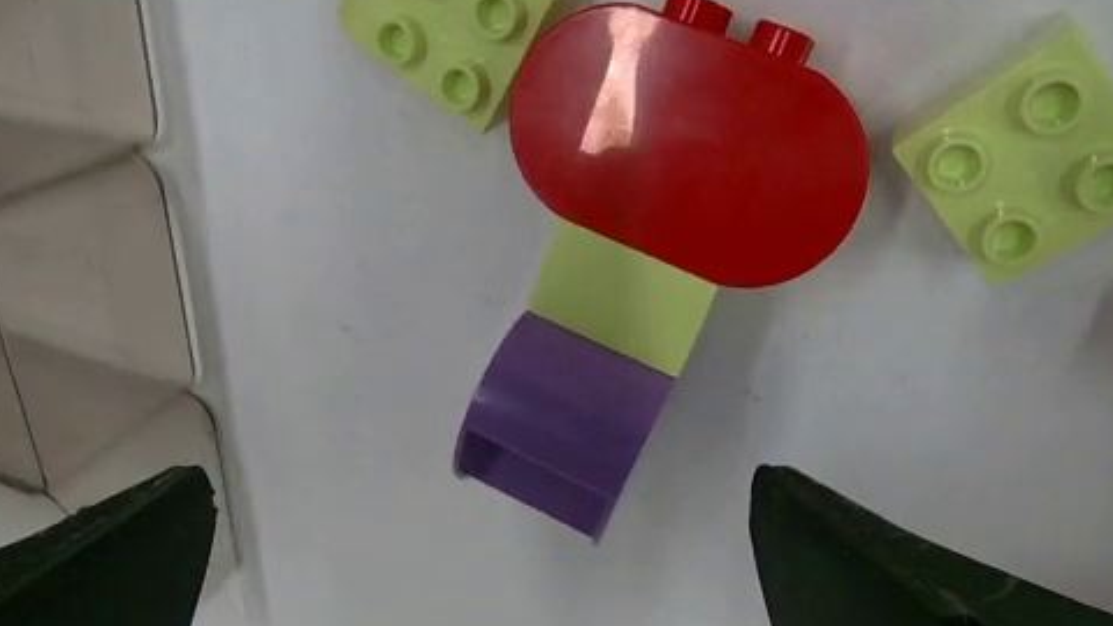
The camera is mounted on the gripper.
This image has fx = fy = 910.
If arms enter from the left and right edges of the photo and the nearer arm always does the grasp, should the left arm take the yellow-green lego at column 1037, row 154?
no
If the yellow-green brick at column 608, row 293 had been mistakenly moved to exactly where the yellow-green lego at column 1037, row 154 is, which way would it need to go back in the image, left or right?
left
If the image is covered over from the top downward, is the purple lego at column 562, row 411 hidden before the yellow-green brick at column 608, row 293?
no
